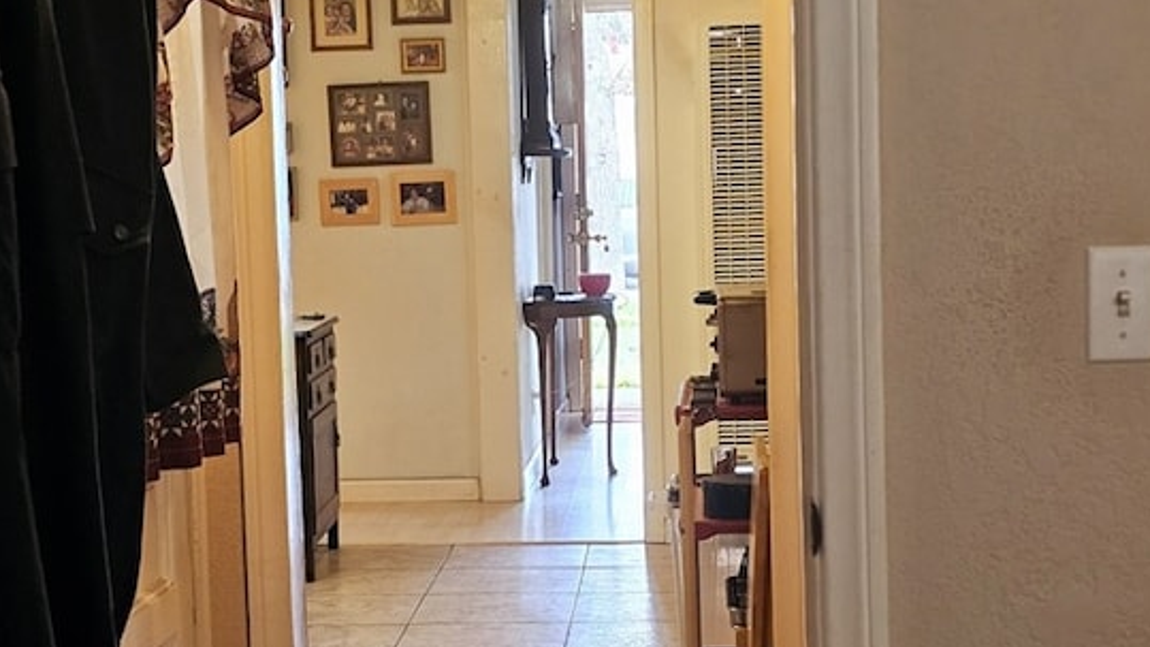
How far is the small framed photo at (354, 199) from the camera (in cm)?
759.0
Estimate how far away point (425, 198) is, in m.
7.562
